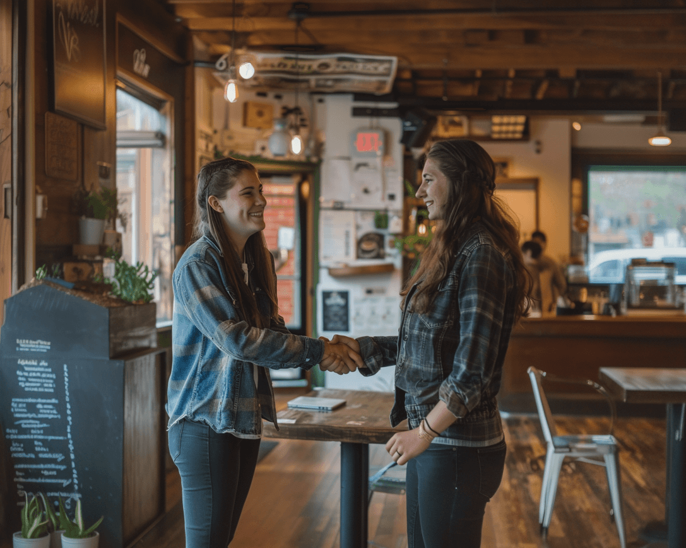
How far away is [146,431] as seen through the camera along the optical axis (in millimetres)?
3710

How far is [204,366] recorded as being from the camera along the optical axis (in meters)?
2.06

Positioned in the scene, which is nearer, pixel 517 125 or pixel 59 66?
pixel 59 66

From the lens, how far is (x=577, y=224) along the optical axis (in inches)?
389

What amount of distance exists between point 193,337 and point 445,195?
83cm

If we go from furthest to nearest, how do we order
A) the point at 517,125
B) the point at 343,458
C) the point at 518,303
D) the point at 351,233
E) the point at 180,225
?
the point at 517,125 → the point at 351,233 → the point at 180,225 → the point at 343,458 → the point at 518,303

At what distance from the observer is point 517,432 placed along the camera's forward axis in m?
6.05

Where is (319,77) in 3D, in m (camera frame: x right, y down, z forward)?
(-0.21, -1.74, 6.50)

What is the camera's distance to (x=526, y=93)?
29.1 feet

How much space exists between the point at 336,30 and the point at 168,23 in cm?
139

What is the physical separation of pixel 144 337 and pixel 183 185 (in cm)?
251

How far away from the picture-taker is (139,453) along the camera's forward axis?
3588 mm

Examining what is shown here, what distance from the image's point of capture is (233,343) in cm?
197

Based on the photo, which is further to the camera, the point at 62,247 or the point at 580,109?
the point at 580,109

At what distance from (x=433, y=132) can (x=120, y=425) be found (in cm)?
709

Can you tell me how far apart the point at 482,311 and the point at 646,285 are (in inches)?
233

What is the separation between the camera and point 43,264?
3747 millimetres

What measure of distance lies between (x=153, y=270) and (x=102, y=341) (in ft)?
7.91

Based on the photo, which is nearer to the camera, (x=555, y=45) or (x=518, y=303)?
(x=518, y=303)

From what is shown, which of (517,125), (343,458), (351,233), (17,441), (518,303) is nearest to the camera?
(518,303)

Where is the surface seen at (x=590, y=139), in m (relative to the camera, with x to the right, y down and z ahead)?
(3.44, -1.87, 10.13)

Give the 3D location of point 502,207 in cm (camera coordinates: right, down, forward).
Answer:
(41, -17, 188)

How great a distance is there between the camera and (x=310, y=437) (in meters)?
2.42
